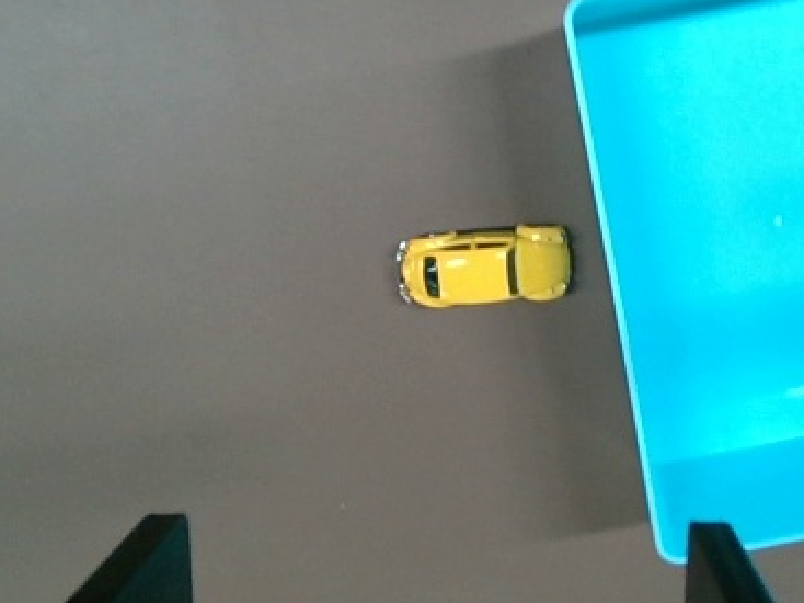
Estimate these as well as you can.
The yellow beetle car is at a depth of 52.5 centimetres.
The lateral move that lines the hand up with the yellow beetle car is 0.3 centimetres to the right.
